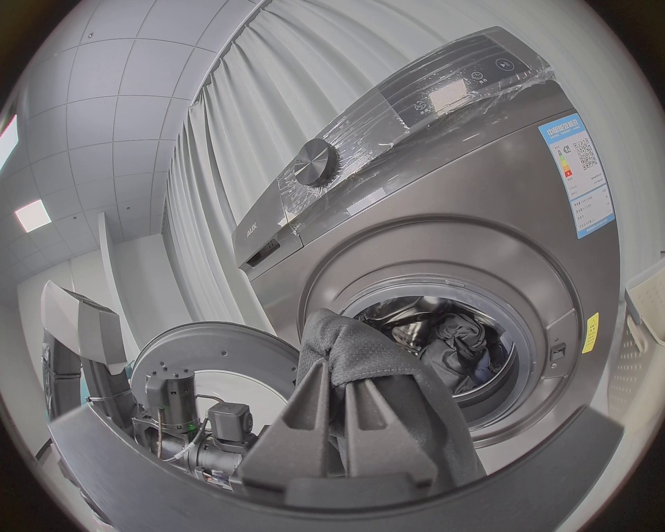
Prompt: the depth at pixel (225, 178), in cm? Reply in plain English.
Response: From the lens, pixel (225, 178) is about 113.0 centimeters away.

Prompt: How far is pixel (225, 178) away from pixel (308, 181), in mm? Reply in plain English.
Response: The estimated distance from pixel (308, 181) to pixel (225, 178) is 1317 millimeters.

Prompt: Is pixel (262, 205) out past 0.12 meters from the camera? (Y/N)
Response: Y.

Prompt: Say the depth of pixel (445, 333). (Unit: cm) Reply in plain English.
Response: The camera sees pixel (445, 333) at a depth of 39.0 centimeters.

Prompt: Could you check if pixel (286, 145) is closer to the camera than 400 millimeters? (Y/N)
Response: N.

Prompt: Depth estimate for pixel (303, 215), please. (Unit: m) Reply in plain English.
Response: The z-distance from the camera to pixel (303, 215) is 0.238 meters.

